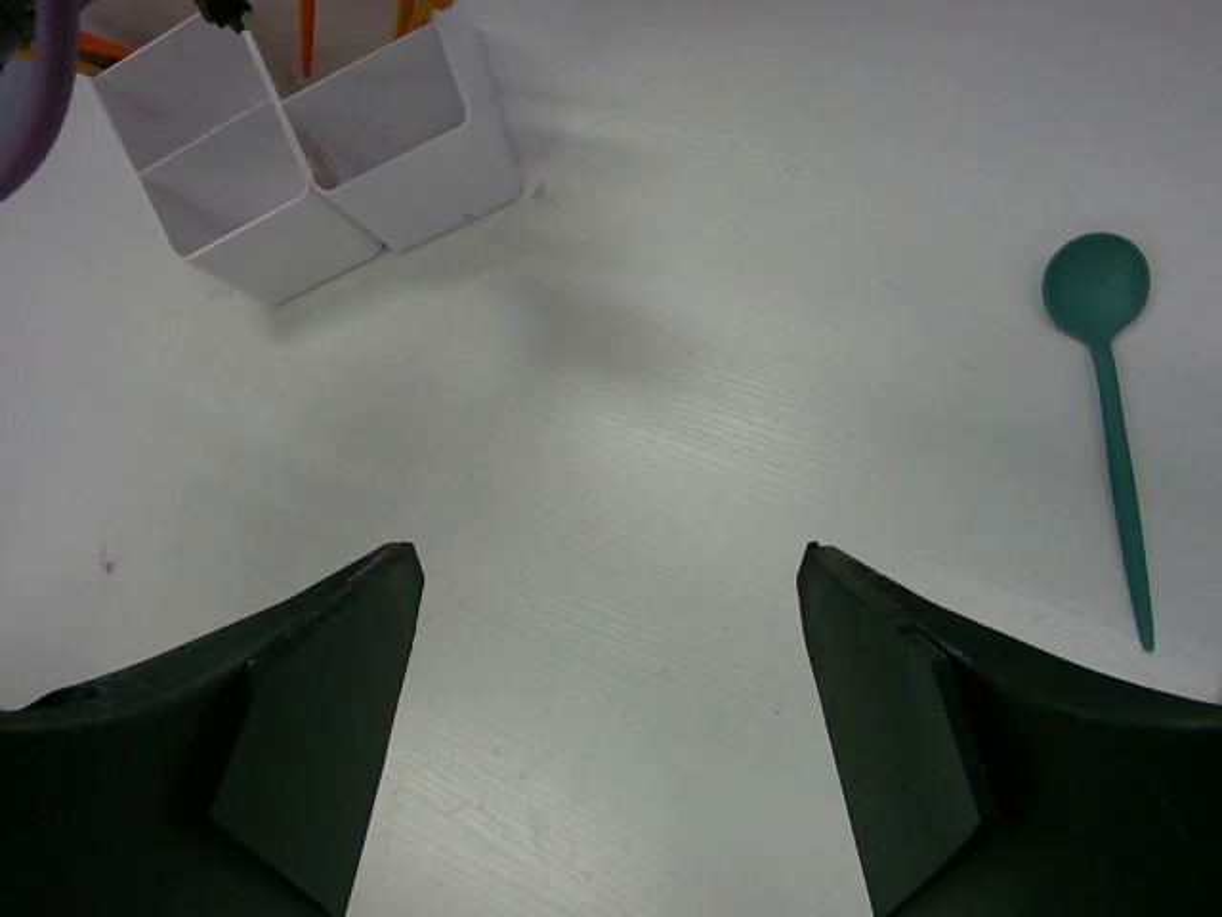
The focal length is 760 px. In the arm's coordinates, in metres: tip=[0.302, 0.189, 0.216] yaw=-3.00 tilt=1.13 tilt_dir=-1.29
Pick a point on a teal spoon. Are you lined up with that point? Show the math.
Teal spoon: at (1110, 384)
Where the gripper would land, going straight down: (744, 614)
Error right in the picture: about 0.161 m
Error up in the picture: about 0.092 m
Picture right, in the arm's axes = (cos(yaw), sin(yaw)) = (cos(-3.00), sin(-3.00)) = (-0.990, -0.141)
Picture up, in the arm's axes = (-sin(yaw), cos(yaw)) = (0.141, -0.990)
Move = error right * picture right + error up * picture up = 0.161 * (-0.990, -0.141) + 0.092 * (0.141, -0.990) = (-0.146, -0.114) m
New position = tip + move = (0.302, 0.189) + (-0.146, -0.114) = (0.156, 0.075) m
Length of the move = sqrt((-0.146)^2 + (-0.114)^2) = 0.185 m
Lined up (within 0.02 m)? 0.185 >= 0.02, so no
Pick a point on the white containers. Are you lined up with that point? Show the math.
White containers: at (306, 153)
Where the gripper would land, going straight down: (744, 614)
Error right in the picture: about -0.206 m
Error up in the picture: about 0.237 m
Picture right, in the arm's axes = (cos(yaw), sin(yaw)) = (cos(-3.00), sin(-3.00)) = (-0.990, -0.141)
Picture up, in the arm's axes = (-sin(yaw), cos(yaw)) = (0.141, -0.990)
Move = error right * picture right + error up * picture up = -0.206 * (-0.990, -0.141) + 0.237 * (0.141, -0.990) = (0.237, -0.206) m
New position = tip + move = (0.302, 0.189) + (0.237, -0.206) = (0.539, -0.017) m
Length of the move = sqrt(0.237^2 + (-0.206)^2) = 0.314 m
Lined up (within 0.02 m)? 0.314 >= 0.02, so no
